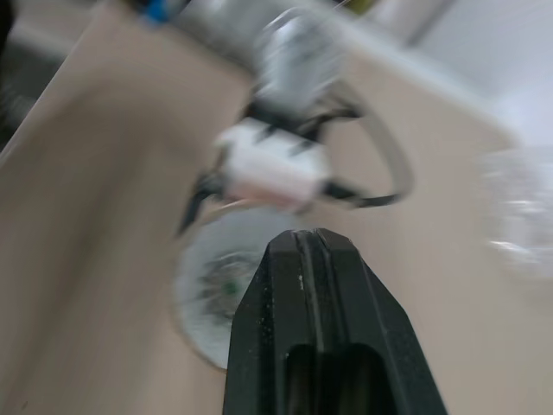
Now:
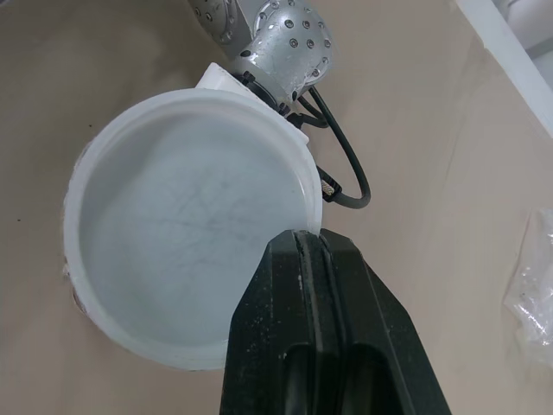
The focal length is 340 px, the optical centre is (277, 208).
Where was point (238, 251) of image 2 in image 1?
hidden
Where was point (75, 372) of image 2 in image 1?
out of view
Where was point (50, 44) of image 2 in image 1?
[46, 183]
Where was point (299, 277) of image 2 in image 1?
on the gripper
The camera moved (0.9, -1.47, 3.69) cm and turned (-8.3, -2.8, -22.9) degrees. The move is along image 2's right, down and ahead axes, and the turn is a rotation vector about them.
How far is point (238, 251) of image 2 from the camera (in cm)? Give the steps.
Same point in image 1: hidden, so can't triangulate
Depth ≈ 10.8 cm
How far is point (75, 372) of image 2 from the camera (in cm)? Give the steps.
Same point in image 1: out of view, so can't triangulate
Depth ≈ 18.2 cm
